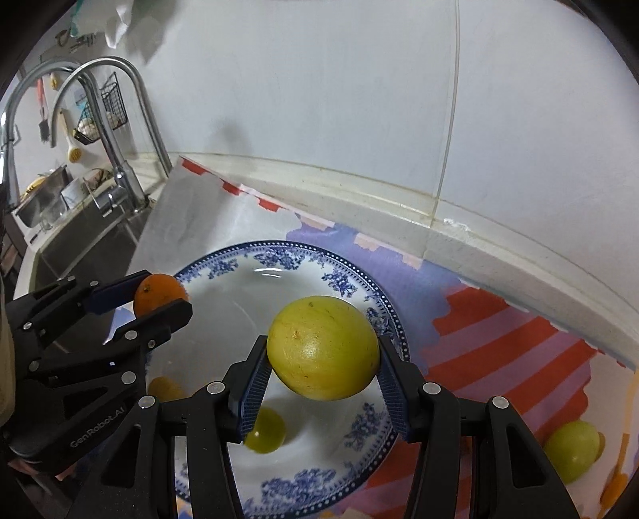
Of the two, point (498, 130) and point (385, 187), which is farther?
point (385, 187)

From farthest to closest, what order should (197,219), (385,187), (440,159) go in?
1. (197,219)
2. (385,187)
3. (440,159)

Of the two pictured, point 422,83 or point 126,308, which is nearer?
point 422,83

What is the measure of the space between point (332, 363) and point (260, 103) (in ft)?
0.76

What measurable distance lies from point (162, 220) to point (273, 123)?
0.465 feet

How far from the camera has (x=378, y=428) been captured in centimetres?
11.6

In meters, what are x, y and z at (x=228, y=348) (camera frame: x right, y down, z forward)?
(-0.069, 0.054, 0.165)

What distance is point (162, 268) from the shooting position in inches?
8.40

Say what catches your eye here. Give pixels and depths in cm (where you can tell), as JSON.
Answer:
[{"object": "large yellow-green fruit", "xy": [322, 353], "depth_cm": 8.8}, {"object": "patterned mat", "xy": [499, 331], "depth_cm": 15.3}, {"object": "green fruit", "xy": [571, 451]}]

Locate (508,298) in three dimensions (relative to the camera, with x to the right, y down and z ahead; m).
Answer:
(0.155, 0.020, 0.164)

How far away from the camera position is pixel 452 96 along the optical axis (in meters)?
0.11

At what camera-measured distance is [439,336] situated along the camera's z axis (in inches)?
6.34

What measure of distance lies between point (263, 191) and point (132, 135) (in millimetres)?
501

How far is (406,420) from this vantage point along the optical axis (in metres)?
0.06

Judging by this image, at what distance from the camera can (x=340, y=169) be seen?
0.667ft

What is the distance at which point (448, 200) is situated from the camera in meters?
0.17

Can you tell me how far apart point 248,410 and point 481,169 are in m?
0.19

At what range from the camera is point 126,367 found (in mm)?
77
